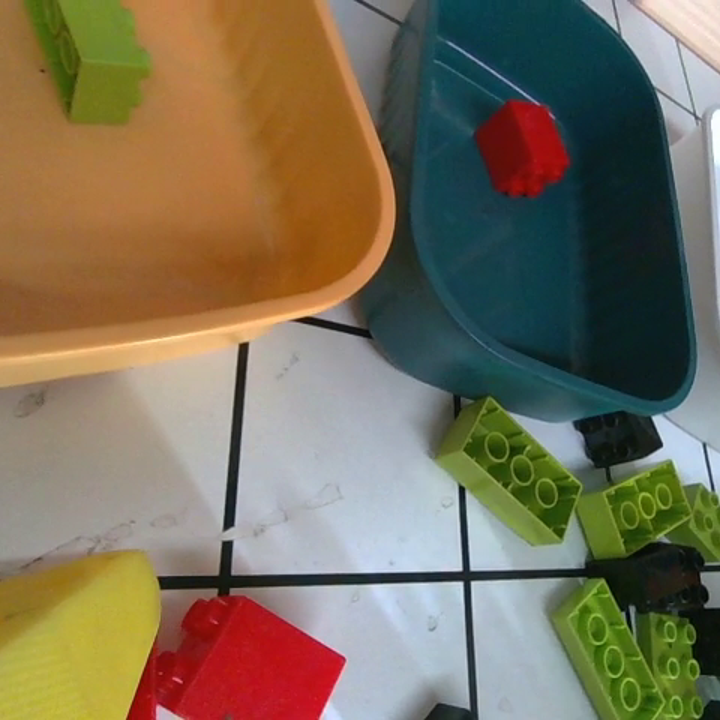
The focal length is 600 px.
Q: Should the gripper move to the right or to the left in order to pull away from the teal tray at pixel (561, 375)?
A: Left
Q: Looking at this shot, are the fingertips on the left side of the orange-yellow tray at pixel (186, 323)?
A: No
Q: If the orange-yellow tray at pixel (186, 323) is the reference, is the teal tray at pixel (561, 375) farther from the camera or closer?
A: Farther
